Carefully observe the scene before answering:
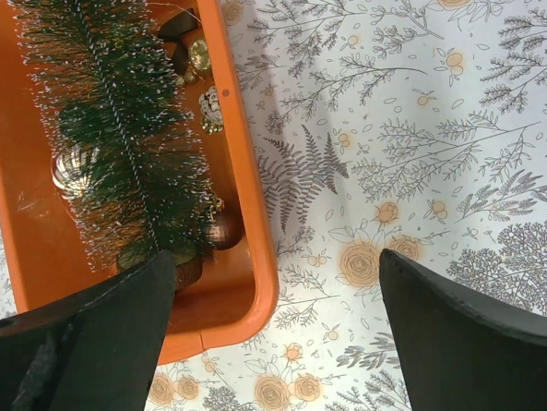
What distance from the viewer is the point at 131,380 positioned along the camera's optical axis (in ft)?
0.343

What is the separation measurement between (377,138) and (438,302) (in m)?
0.270

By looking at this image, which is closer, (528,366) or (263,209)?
(528,366)

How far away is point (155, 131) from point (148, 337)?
24.2 cm

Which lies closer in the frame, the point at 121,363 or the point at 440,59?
the point at 121,363

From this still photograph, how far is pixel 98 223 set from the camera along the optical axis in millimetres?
335

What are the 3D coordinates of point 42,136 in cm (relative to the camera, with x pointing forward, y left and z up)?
(41.9, 26.6, 8.0)

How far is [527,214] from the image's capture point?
299mm

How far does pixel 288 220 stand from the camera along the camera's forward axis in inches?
14.70

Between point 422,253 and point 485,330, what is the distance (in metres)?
0.274

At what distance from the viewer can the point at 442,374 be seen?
0.091 metres

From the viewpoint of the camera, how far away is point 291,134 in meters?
0.372

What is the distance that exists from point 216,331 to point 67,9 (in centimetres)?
28.8

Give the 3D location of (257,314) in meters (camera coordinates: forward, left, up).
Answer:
(0.268, 0.012, -0.081)

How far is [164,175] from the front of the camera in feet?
1.082

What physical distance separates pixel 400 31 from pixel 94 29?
0.270 metres

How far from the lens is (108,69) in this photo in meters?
0.311

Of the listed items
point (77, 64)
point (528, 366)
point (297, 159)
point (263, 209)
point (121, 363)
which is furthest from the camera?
point (297, 159)

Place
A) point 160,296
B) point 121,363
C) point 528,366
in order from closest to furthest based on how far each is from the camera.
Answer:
point 528,366, point 121,363, point 160,296

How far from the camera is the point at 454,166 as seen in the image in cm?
31.9

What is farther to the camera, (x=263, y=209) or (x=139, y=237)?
(x=139, y=237)

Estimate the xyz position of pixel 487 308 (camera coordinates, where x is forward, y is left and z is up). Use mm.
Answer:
(84, -51, -24)
